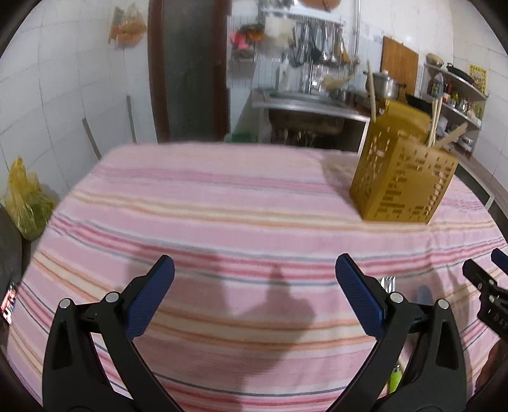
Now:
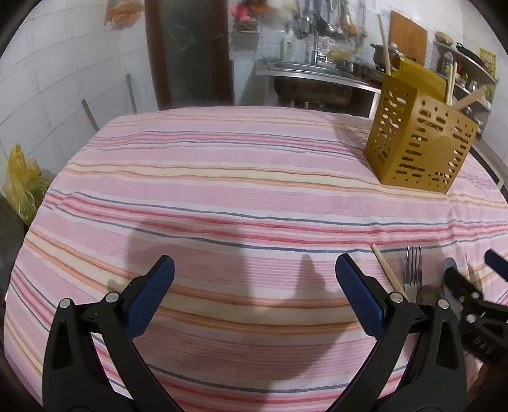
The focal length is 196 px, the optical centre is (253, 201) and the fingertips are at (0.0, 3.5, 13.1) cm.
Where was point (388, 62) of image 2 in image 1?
[374, 107]
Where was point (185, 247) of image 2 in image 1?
[190, 279]
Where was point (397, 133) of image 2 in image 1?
[378, 176]
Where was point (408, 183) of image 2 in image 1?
[389, 219]
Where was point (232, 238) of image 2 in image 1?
[230, 273]
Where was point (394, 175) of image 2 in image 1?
[375, 212]
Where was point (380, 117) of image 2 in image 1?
[365, 159]
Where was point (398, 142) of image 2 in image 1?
[379, 184]
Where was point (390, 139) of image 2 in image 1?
[372, 180]
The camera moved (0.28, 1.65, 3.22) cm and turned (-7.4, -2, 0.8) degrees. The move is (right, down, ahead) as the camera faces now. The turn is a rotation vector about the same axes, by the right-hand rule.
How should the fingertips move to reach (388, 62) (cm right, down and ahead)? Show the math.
Same point in image 1: (374, 107)
Lens distortion: too large to triangulate
Estimated depth ≈ 15.2 cm
Right of the camera ≈ 16.7 cm
Down from the camera ≈ -17.3 cm
From the fingertips = (right, down, depth) − fingertips = (16.7, -17.3, 15.2) − (0.0, 3.5, 13.1) = (16.7, -20.8, 2.1) cm
If I closed now, would that point be between the fingertips? no
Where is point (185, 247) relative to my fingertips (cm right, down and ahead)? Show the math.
Same point in image 1: (190, 279)
Lens distortion: too large to triangulate
Estimated depth ≈ 14.8 cm
Right of the camera ≈ -5.5 cm
Down from the camera ≈ 3.7 cm
From the fingertips = (right, down, depth) − fingertips = (-5.5, 3.7, 14.8) − (0.0, 3.5, 13.1) = (-5.5, 0.2, 1.7) cm
If I closed now, would that point be between the fingertips? no
